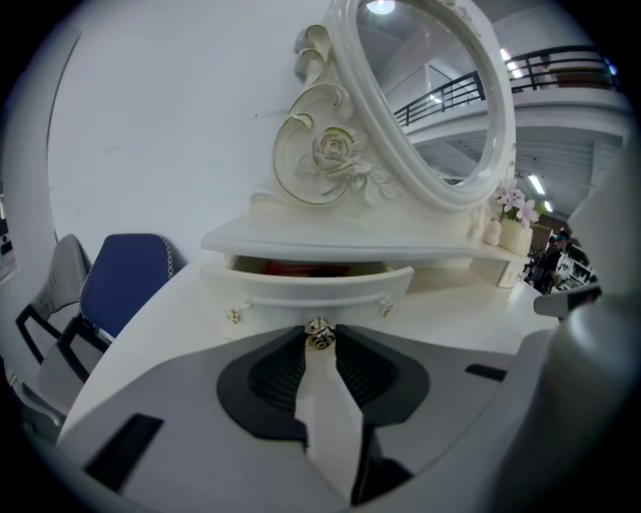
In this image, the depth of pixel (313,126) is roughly 175 mm.
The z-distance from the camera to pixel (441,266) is 307 mm.
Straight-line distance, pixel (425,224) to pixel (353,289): 259 mm.
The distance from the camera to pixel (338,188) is 213 mm.
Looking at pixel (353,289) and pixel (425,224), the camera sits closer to pixel (353,289).
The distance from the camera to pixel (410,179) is 212 mm.
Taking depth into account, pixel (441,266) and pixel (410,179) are 230 mm apart.
